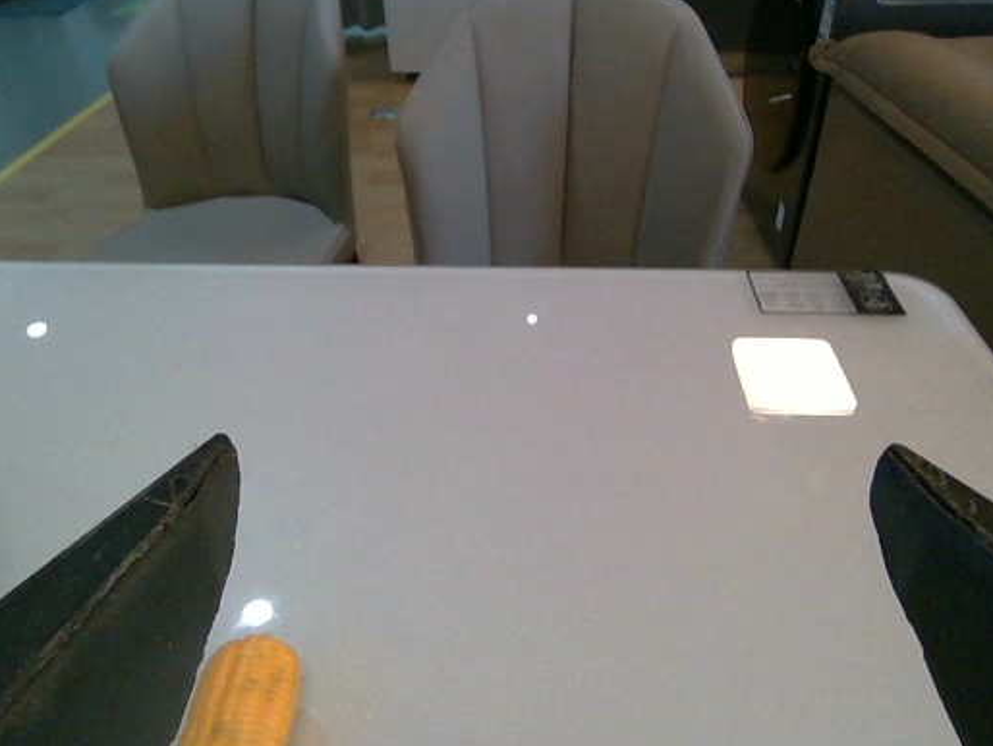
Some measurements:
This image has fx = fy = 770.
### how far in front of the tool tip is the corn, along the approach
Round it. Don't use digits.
fourteen centimetres

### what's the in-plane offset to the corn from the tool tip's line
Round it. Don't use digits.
left thirteen centimetres, then down twenty-nine centimetres

